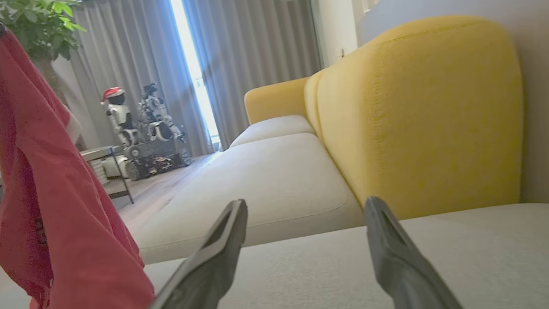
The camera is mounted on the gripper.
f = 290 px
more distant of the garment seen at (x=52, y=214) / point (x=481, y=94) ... point (x=481, y=94)
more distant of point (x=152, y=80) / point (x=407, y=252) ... point (x=152, y=80)
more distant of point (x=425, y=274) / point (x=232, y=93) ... point (x=232, y=93)
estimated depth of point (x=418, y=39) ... 51.4 cm
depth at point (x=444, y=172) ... 53.2 cm
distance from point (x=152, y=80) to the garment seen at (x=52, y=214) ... 392.7 cm
